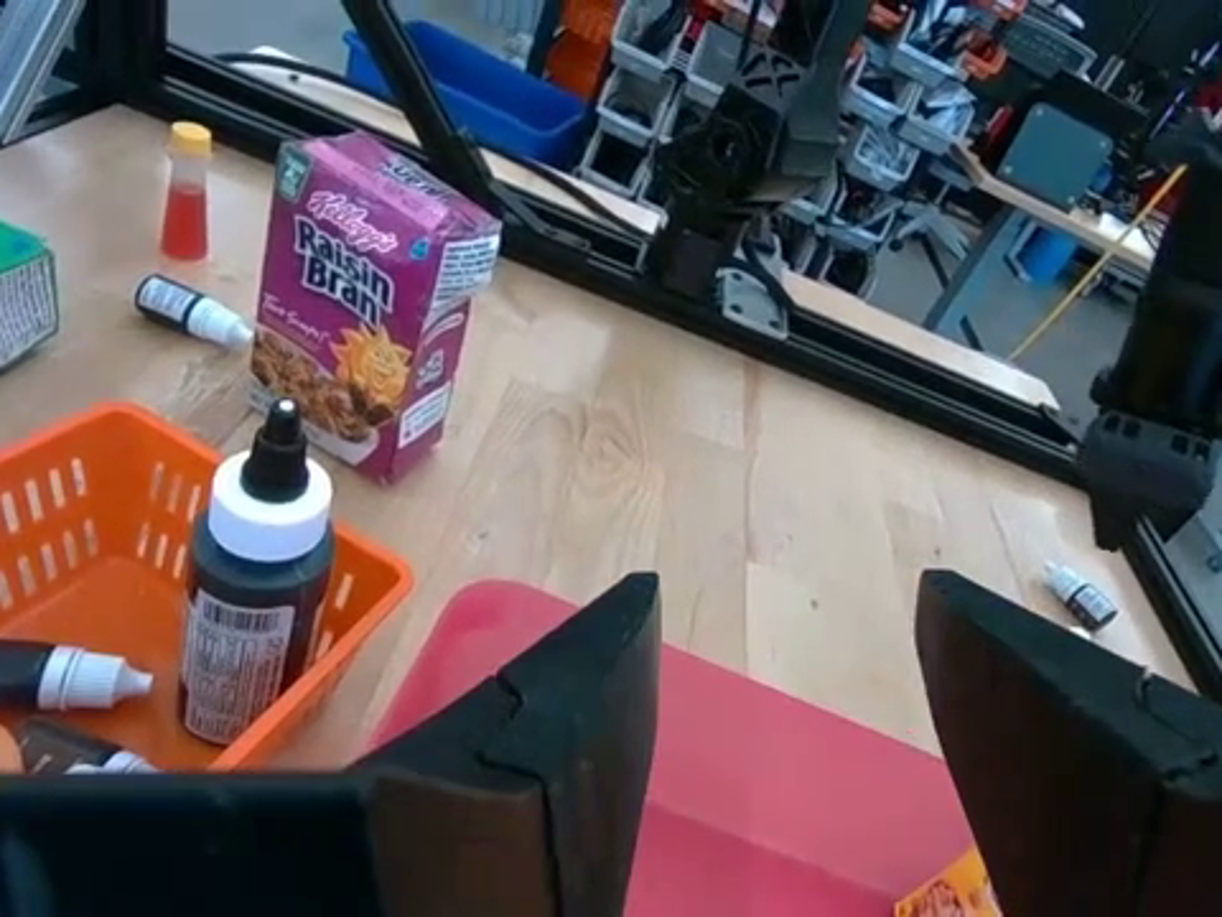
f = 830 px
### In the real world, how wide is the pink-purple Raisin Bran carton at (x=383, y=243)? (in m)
0.08

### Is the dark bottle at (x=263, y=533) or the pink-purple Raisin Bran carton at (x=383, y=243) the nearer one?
dark bottle

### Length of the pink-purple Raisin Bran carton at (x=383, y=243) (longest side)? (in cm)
12

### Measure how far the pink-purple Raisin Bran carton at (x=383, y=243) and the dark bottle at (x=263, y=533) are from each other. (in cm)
13

